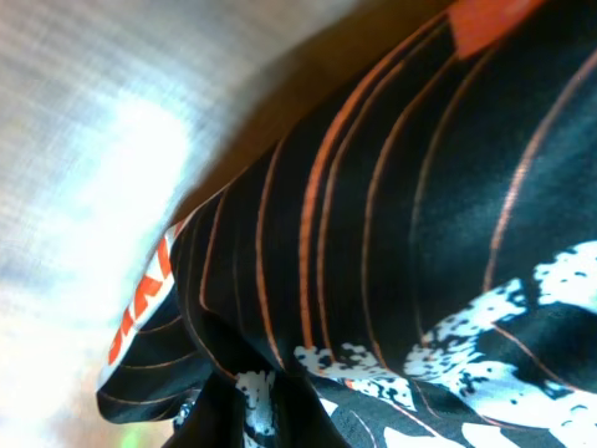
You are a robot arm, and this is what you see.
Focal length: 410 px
Q1. the depth at the spot at pixel (x=542, y=396) in inches? Roughly is fine.
A1. Roughly 4 inches.

Q2. I want to know how far the spot at pixel (x=573, y=381) is from the camera. Answer in inches. Roughly is fine.
A2. Estimated at 4 inches.

Q3. Estimate depth: the spot at pixel (x=182, y=233). Answer in inches. Roughly is fine.
A3. The camera is 4 inches from the spot at pixel (x=182, y=233).

Q4. At what distance from the camera does the spot at pixel (x=455, y=342) appear in inches? Roughly is fine.
A4. 3 inches from the camera.

Q5. Which one's nearer, the spot at pixel (x=534, y=75) or the spot at pixel (x=115, y=311)?
A5. The spot at pixel (x=534, y=75), it seems.

Q6. How far back from the lens is the spot at pixel (x=300, y=357) in inches? Roughly is fine.
A6. 3 inches.

